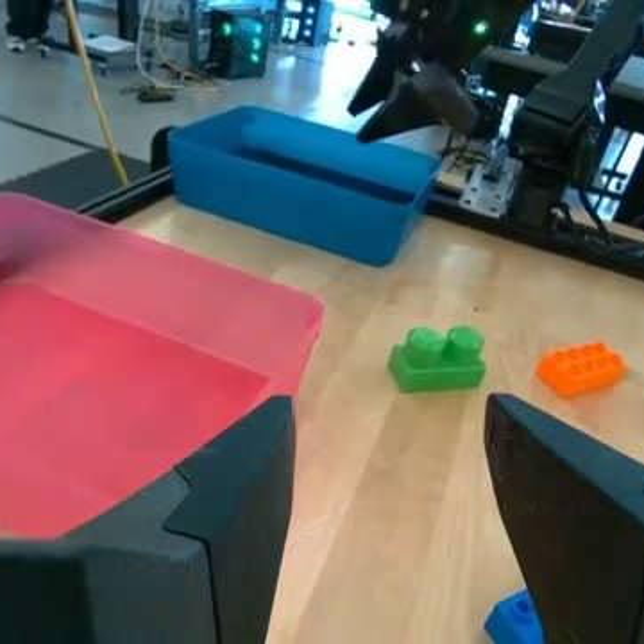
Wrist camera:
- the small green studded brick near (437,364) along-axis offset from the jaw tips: 28 cm
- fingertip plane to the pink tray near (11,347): 25 cm
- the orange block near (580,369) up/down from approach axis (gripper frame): 12 cm down
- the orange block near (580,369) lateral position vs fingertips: 18 cm to the right
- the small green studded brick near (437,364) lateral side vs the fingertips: right
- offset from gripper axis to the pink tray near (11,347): 22 cm to the left, 9 cm down
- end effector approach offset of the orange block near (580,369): 30 cm
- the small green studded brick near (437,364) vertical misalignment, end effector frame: 11 cm down
